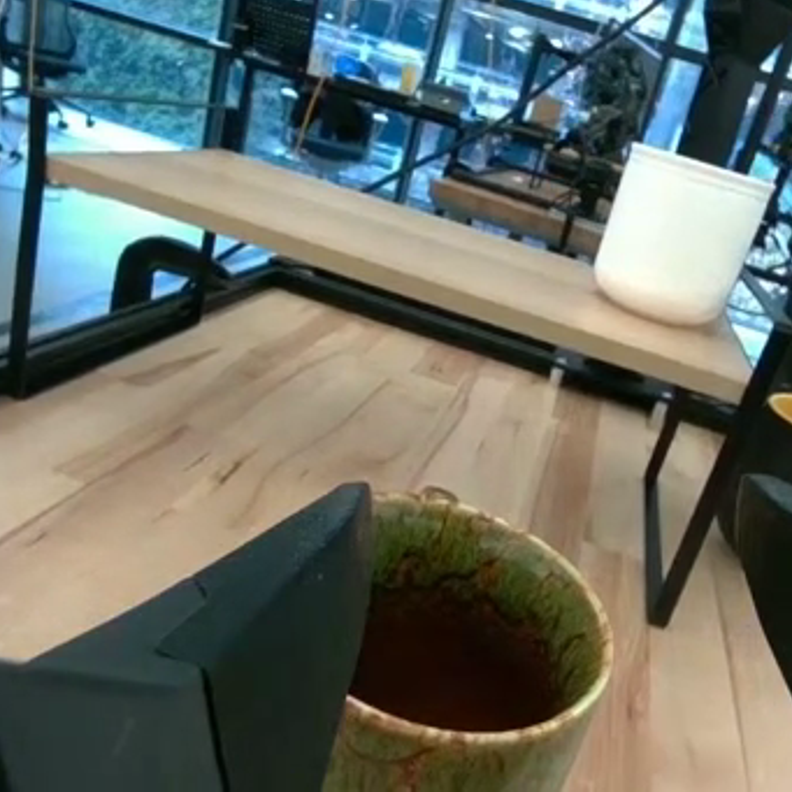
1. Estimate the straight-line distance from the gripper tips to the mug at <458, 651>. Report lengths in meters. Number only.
0.160
